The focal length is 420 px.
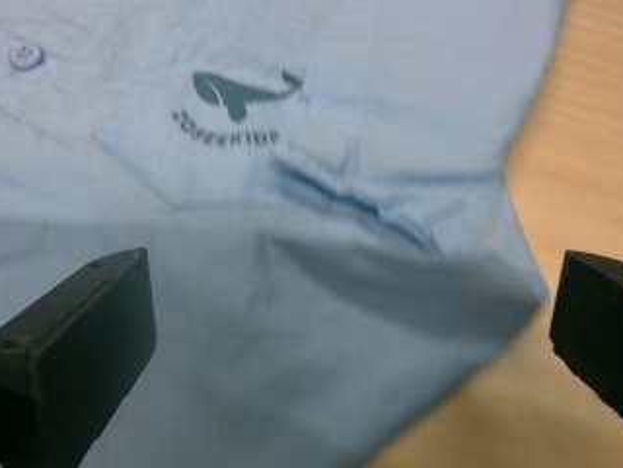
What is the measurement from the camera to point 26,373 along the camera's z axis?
5.4cm

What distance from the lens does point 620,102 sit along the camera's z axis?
17.2 cm

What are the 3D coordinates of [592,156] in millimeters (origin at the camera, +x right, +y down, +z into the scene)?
(106, -29, 158)

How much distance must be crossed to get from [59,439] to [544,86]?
0.197m

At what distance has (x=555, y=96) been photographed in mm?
172

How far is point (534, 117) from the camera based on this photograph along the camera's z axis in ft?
0.546

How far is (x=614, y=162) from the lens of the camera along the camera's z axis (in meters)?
0.157

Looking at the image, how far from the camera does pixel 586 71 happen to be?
180 millimetres

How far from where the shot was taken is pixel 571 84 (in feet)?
0.577

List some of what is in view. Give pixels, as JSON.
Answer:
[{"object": "whale logo", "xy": [242, 92]}]

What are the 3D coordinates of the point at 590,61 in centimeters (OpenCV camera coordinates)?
(12.2, -7.5, 18.3)

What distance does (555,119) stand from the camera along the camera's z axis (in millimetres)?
166
